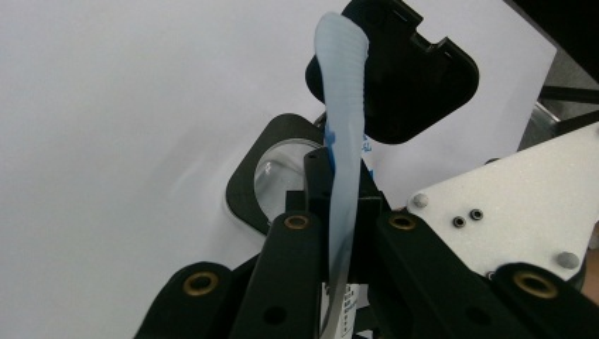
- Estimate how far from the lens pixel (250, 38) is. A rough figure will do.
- About 28 centimeters.
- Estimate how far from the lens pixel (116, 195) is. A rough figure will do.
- About 23 centimeters.
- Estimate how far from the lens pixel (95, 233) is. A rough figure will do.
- About 22 centimeters.
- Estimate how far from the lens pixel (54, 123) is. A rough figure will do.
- About 23 centimeters.
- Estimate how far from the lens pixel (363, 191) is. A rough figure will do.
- About 9 centimeters.
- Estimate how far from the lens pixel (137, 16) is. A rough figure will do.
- About 26 centimeters.
